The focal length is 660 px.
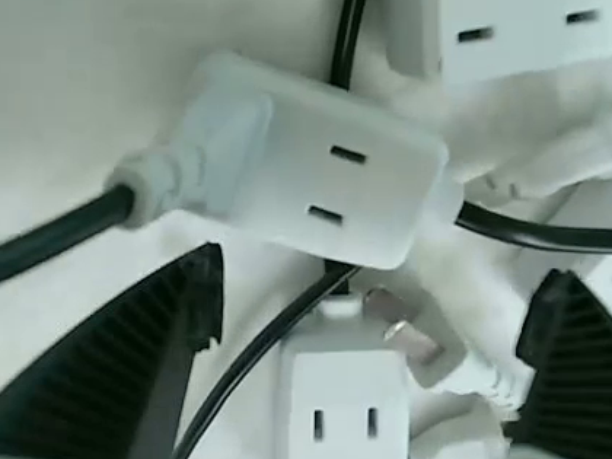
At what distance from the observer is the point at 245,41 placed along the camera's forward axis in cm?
13.1

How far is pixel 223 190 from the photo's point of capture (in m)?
0.118

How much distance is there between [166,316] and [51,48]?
0.058 m

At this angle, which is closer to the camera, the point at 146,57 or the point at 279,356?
the point at 146,57

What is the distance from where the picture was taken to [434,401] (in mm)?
177

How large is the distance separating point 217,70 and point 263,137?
0.58 inches

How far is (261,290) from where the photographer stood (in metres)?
0.154

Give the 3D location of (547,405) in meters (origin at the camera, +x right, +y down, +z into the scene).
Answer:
(0.033, 0.024, 0.093)

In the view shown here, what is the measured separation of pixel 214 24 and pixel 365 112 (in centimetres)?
3.6

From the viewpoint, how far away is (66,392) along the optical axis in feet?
0.296

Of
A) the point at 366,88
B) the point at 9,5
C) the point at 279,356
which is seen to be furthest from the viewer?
the point at 279,356

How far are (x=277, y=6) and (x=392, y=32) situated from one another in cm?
2.4

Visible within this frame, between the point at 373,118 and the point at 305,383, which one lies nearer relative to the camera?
the point at 373,118

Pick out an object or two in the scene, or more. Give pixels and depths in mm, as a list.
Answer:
- loose two-prong plug (407, 340): 146 mm
- single white socket (328, 162): 121 mm
- double socket (344, 423): 148 mm

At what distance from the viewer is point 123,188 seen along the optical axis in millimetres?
97

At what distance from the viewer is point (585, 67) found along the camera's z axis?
0.151 meters

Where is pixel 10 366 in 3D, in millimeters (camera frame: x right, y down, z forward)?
(-66, 31, 147)

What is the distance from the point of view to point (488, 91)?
0.485ft
